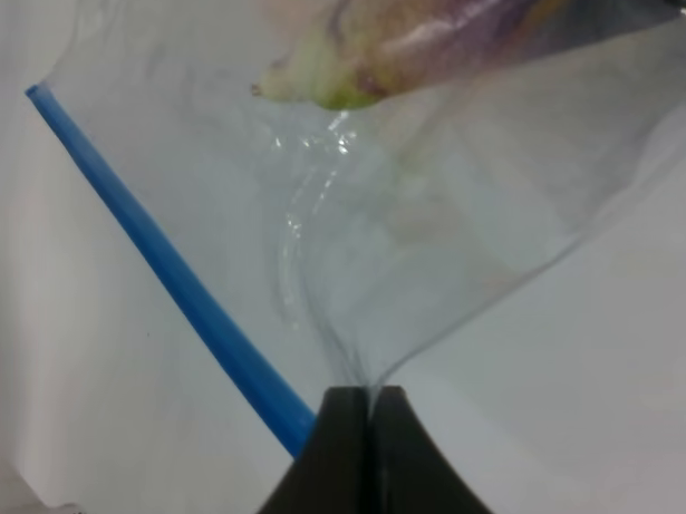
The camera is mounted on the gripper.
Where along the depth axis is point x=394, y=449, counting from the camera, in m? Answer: I'd say 0.093 m.
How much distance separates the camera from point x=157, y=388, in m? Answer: 0.338 m.
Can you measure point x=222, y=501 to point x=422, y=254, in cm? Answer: Just about 14.9 cm.
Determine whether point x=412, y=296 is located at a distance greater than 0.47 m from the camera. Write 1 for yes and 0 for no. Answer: 0
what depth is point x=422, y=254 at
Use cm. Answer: Roughly 22.8 cm from the viewpoint.
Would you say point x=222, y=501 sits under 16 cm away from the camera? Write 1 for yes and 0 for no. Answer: 0
